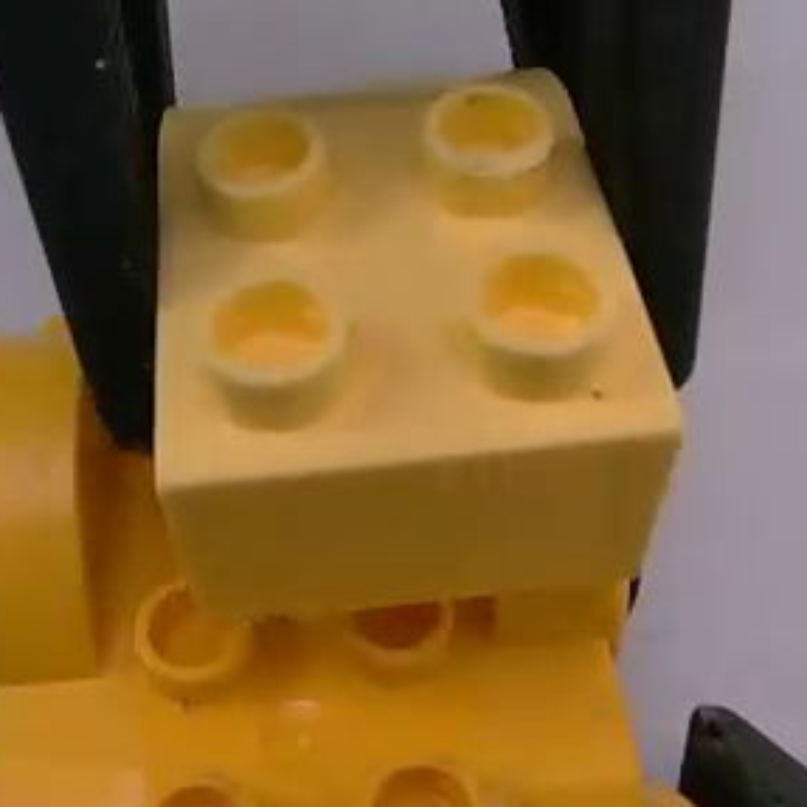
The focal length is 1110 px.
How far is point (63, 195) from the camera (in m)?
0.074
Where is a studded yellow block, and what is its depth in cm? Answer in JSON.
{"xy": [417, 403], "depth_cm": 7.1}
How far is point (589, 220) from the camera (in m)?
0.078
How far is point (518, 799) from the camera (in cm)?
8.2
